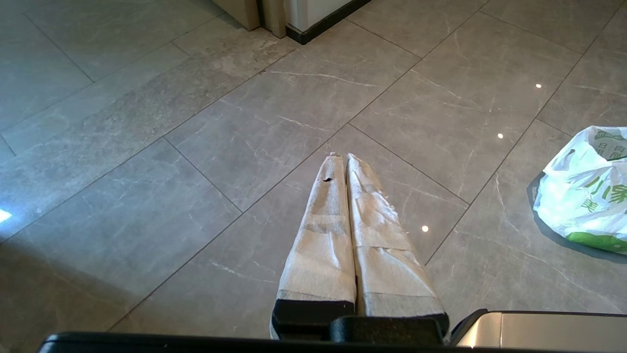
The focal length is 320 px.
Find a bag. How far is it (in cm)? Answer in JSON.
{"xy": [587, 190], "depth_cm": 67.3}
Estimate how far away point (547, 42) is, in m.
1.17
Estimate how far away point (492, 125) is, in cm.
95.9
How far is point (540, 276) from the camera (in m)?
0.72
